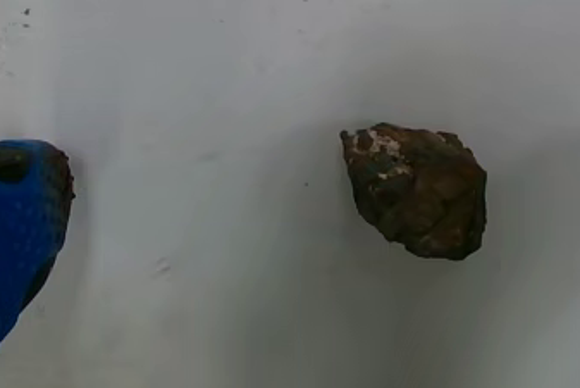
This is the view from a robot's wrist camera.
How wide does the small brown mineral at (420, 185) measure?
Best guess: 19 millimeters.
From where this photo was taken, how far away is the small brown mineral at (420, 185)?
I'd estimate 98 millimeters.
